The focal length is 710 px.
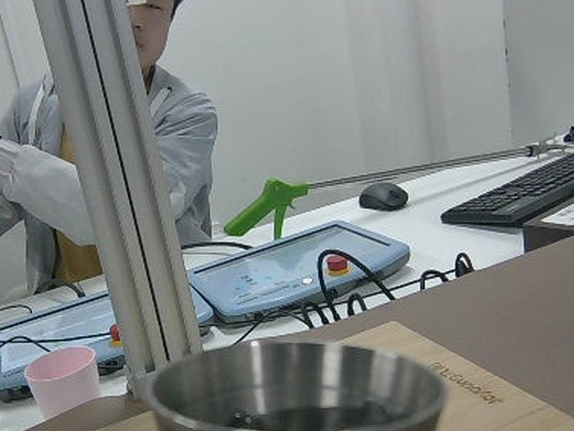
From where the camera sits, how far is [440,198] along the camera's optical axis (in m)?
1.36

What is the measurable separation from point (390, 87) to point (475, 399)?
2.33m

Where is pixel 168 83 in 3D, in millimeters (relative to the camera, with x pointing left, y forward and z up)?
(236, 1405, 262)

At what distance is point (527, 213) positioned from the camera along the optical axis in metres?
1.13

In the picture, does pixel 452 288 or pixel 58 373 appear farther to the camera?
pixel 58 373

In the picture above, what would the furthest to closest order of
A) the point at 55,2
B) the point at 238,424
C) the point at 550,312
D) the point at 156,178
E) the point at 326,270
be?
the point at 326,270 → the point at 550,312 → the point at 156,178 → the point at 55,2 → the point at 238,424

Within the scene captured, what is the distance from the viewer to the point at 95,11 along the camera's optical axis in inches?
19.76

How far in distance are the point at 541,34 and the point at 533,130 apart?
0.30m

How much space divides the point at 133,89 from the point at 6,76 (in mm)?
1954

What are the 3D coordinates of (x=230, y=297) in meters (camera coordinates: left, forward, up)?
(0.078, 0.970, -0.113)

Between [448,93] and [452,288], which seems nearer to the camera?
[452,288]

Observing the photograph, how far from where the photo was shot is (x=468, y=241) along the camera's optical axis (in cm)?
111.5

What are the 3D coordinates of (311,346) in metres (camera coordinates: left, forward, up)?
(-0.009, 0.253, -0.047)

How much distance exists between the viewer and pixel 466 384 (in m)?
0.50

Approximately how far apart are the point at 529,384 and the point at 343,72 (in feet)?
7.95

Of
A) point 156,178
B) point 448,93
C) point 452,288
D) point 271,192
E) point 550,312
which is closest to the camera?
point 156,178

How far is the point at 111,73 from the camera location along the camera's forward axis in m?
0.52

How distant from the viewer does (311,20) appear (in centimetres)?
274.3

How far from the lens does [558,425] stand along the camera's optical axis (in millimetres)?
437

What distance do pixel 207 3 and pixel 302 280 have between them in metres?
1.80

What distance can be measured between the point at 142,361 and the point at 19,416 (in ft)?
1.06

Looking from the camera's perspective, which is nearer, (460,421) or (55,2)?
(460,421)

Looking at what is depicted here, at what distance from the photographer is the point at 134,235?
0.54 m
